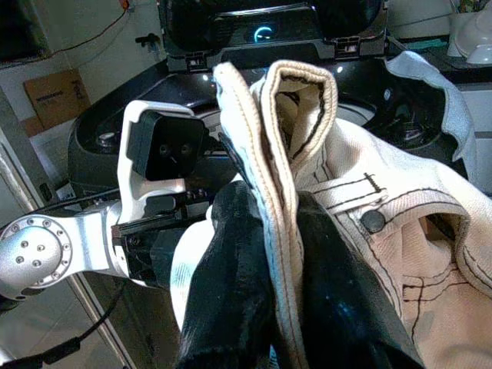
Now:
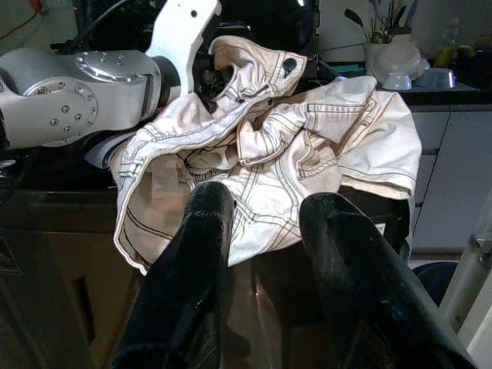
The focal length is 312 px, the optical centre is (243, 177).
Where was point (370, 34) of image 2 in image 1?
[458, 3]
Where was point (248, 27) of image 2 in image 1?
[313, 7]
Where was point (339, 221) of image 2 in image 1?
on the gripper
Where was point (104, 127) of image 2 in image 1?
moved
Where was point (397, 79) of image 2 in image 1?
[486, 51]
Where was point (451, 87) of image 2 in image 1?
out of view
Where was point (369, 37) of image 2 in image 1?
[455, 6]
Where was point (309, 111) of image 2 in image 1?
moved
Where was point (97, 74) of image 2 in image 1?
moved
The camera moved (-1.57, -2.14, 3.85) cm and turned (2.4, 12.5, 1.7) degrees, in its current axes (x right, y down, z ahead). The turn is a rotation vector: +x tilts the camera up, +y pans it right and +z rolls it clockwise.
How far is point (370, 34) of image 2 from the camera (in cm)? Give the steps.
Match in image 1: (458, 3)
Lens distortion: small
Without the rotation = (458, 3) rotated by (-2.4, -12.5, -1.7) degrees = (362, 33)
Disparity in x = 362 - 370 = -8 px, too small to triangulate
Depth ~ 119.6 cm
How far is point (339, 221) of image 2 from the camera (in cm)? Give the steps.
Match in image 1: it moves with the camera, so can't triangulate
Depth ~ 7.8 cm
